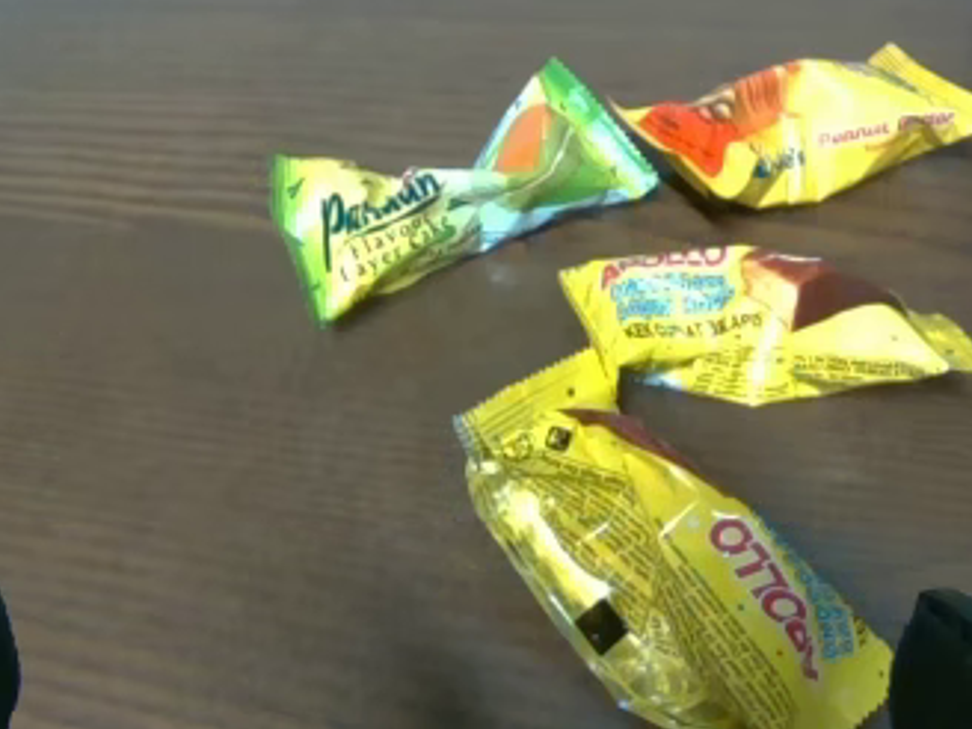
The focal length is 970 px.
<question>Taking the green packet at (374, 226) as the fixed target, in which direction, right or left, must the Apollo packet at (804, 128) travel within the frame?</question>
<answer>left</answer>
<question>In the image, which vertical direction moves the gripper away from the yellow packet at (724, 641)?</question>
<answer>up</answer>
<question>which direction does the green packet at (374, 226) need to be dragged to reach the yellow packet at (724, 641), right or left?</question>
<answer>right</answer>
<question>With a forward move of 500 millimetres, do the fingertips end up short of where they'd be level with the green packet at (374, 226)?</question>
<answer>no</answer>
<question>Answer farther or closer: relative to the camera, which way must the Apollo packet at (804, 128) move to reach the yellow packet at (724, 641)?</question>
<answer>closer</answer>
